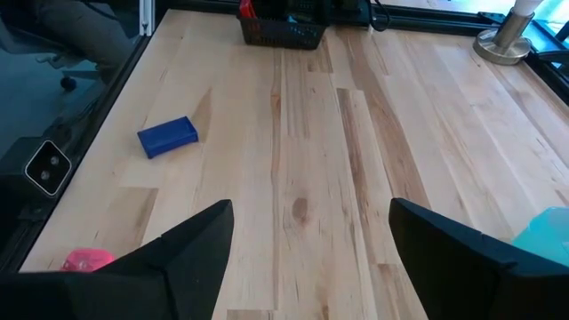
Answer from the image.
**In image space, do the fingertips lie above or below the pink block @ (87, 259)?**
Above.

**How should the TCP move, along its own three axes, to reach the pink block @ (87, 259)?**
Left by 17.0 cm, down by 9.6 cm, forward by 8.5 cm.

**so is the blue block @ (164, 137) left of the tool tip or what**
Yes.

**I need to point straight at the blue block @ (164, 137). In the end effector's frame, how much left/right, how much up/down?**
Left by 16.0 cm, down by 3.9 cm.

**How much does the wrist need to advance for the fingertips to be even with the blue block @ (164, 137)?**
23.2 cm.

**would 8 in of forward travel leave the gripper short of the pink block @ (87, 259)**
No.

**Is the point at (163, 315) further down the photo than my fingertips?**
Yes.

